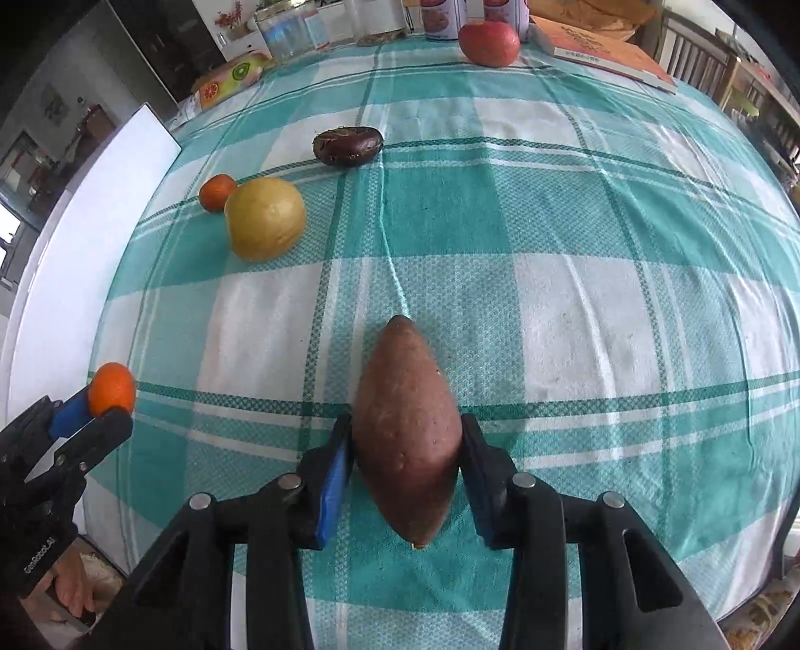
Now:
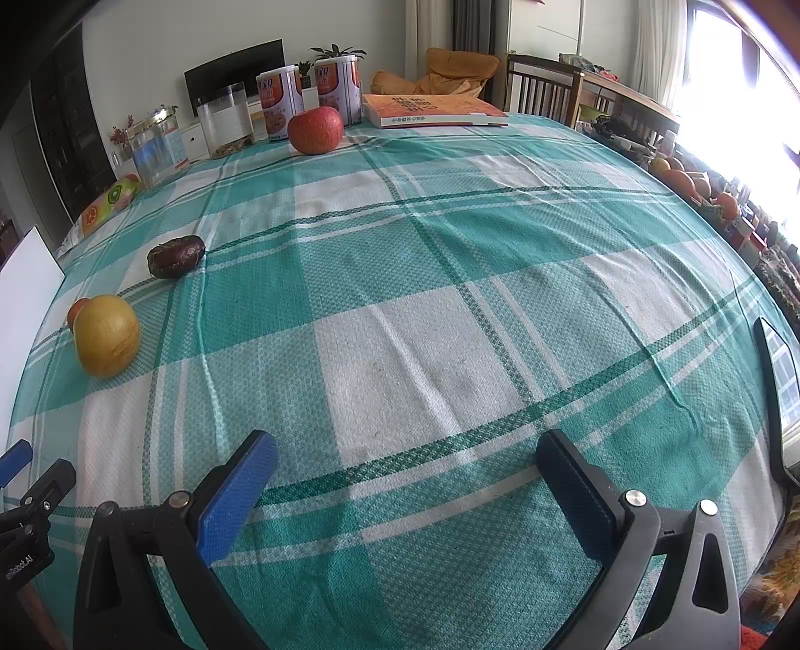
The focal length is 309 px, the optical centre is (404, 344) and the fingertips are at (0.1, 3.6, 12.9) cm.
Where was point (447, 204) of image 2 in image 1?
[629, 170]
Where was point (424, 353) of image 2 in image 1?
[603, 318]
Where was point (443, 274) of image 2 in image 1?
[625, 245]
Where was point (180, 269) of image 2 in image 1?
[356, 160]
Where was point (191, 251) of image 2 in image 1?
[371, 144]
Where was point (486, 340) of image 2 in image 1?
[648, 323]
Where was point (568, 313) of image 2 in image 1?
[707, 324]
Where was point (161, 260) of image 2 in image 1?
[334, 148]
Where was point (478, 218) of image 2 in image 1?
[655, 197]
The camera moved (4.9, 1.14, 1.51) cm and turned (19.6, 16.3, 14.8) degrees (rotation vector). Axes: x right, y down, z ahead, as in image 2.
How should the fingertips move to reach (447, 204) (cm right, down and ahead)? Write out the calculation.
Same point in image 1: (629, 170)
Lens distortion: too large to triangulate
Depth ≈ 21.3 cm
Right of the camera ≈ 3.2 cm
Down from the camera ≈ -10.4 cm
Offset = (right, down, depth) - fingertips = (3.2, -10.4, 21.3) - (0.1, 3.6, 12.9) = (3.1, -14.0, 8.4) cm
If I closed now, would that point be between the fingertips? no
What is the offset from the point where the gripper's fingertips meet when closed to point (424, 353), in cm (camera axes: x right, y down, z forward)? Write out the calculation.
Same point in image 1: (603, 318)
Lens distortion: too large to triangulate
Depth ≈ 13.5 cm
Right of the camera = (x - centre x) · depth / focal length = (424 - 404) · 13.5 / 309 = 0.9 cm
Down from the camera = (y - centre y) · depth / focal length = (353 - 344) · 13.5 / 309 = 0.4 cm
Offset = (right, down, depth) - fingertips = (0.9, 0.4, 13.5) - (0.1, 3.6, 12.9) = (0.8, -3.2, 0.6) cm
If I closed now, would that point be between the fingertips? no
